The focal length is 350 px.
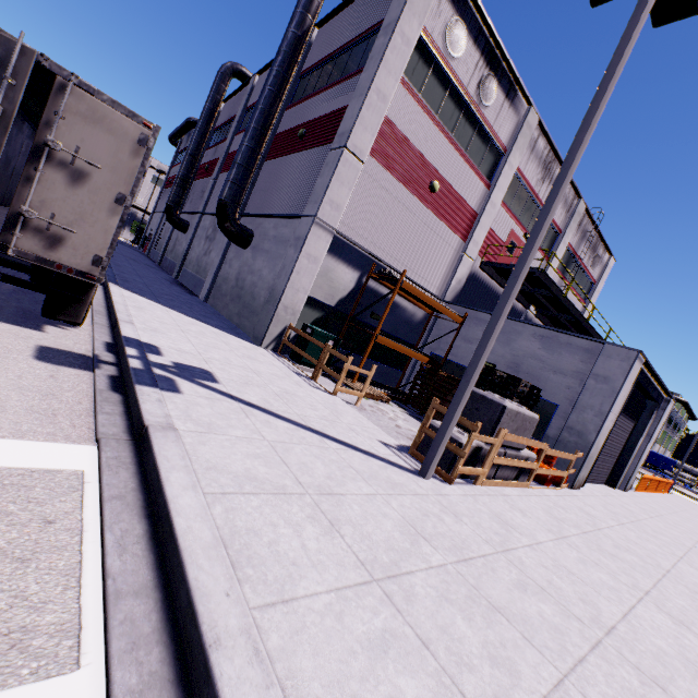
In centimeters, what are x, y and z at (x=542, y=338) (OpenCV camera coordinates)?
(743, -40, 1339)

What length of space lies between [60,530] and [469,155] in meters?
18.1

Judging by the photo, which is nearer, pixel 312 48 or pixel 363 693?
pixel 363 693

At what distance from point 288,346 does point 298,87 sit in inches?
563

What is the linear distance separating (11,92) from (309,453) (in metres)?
6.19

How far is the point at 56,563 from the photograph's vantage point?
236 centimetres

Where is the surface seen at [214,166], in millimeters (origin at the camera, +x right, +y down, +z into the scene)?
(-10052, -13634, 26047)

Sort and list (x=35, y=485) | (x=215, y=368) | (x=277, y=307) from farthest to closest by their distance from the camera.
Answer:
(x=277, y=307) > (x=215, y=368) > (x=35, y=485)

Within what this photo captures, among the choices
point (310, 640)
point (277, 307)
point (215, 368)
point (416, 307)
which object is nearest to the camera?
point (310, 640)

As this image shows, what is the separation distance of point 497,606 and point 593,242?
28.4 m

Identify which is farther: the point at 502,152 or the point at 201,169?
the point at 201,169

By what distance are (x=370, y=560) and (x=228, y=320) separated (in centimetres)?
1387

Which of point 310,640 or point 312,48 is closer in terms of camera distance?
point 310,640

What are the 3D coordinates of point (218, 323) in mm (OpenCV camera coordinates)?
(-5053, -994, 13531)

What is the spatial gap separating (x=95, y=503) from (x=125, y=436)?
3.67 ft

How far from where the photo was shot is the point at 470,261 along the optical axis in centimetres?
1736

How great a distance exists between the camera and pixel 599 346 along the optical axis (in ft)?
39.3

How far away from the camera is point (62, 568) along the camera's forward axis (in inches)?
92.4

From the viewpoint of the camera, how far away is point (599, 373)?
11.6 metres

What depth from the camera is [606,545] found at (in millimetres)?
7105

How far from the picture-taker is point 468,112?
14828 millimetres

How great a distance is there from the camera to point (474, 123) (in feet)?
49.9

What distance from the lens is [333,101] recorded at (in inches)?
548
